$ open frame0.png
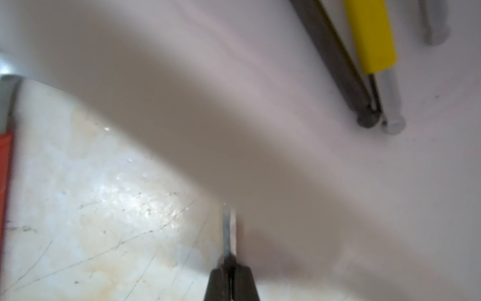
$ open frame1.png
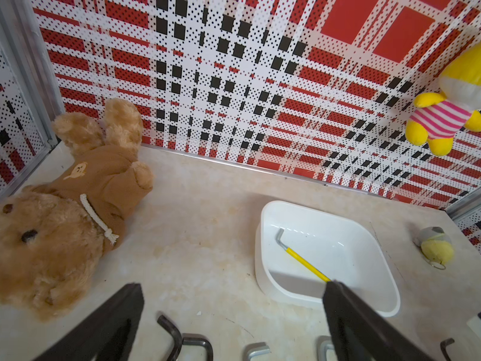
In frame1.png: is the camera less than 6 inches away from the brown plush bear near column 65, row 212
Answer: no
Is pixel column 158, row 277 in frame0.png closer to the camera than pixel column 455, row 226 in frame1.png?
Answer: yes
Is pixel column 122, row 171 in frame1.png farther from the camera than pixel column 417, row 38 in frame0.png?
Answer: yes
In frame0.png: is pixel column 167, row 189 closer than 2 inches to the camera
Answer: no
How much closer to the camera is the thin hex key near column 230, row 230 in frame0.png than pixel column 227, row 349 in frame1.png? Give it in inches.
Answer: 7.8 inches
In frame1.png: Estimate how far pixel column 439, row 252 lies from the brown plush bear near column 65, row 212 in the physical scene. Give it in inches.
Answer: 29.8 inches
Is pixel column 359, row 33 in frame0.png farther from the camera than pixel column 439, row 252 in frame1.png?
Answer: no
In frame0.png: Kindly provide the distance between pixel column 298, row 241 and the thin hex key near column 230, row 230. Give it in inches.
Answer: 1.1 inches
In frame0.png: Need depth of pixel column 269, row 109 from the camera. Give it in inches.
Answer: 3.0 inches
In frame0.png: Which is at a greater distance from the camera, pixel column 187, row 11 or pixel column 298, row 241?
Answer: pixel column 298, row 241
